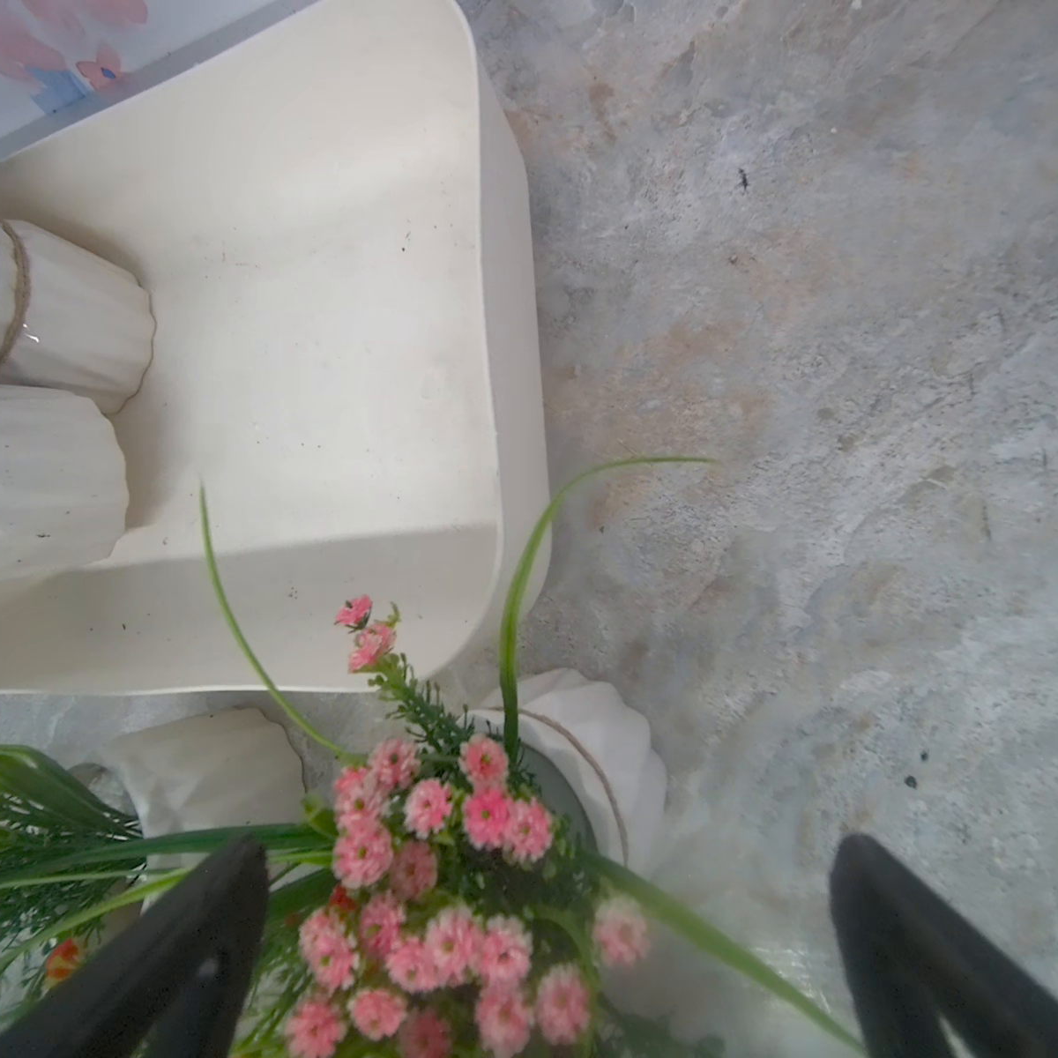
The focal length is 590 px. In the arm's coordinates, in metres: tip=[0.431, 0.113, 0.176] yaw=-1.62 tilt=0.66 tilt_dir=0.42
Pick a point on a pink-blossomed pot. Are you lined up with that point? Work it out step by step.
Pink-blossomed pot: pixel (579, 725)
Where the gripper would land if lowered vertically: (692, 703)
Error right in the image: about -0.031 m
Error up in the image: about -0.001 m
Image right, in the arm's axes = (cos(yaw), sin(yaw)) = (cos(-1.62), sin(-1.62)) = (-0.049, -0.999)
Image up, in the arm's axes = (-sin(yaw), cos(yaw)) = (0.999, -0.049)
Move = error right * image right + error up * image up = -0.031 * (-0.049, -0.999) + (-0.001) * (0.999, -0.049) = (0.001, 0.031) m
Target = tip + move = (0.431, 0.113) + (0.001, 0.031) = (0.432, 0.144) m
Distance to move = sqrt(0.001^2 + 0.031^2) = 0.031 m
Lined up (within 0.02 m)? 0.031 >= 0.02, so no
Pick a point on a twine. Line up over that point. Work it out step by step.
Twine: pixel (21, 255)
Where the gripper would land if lowered vertically: (692, 703)
Error right in the image: about -0.319 m
Error up in the image: about 0.200 m
Image right, in the arm's axes = (cos(yaw), sin(yaw)) = (cos(-1.62), sin(-1.62)) = (-0.049, -0.999)
Image up, in the arm's axes = (-sin(yaw), cos(yaw)) = (0.999, -0.049)
Move = error right * image right + error up * image up = -0.319 * (-0.049, -0.999) + 0.200 * (0.999, -0.049) = (0.215, 0.309) m
Target = tip + move = (0.431, 0.113) + (0.215, 0.309) = (0.646, 0.422) m
Distance to move = sqrt(0.215^2 + 0.309^2) = 0.376 m
Lined up to begin with (within 0.02 m)? 0.376 >= 0.02, so no
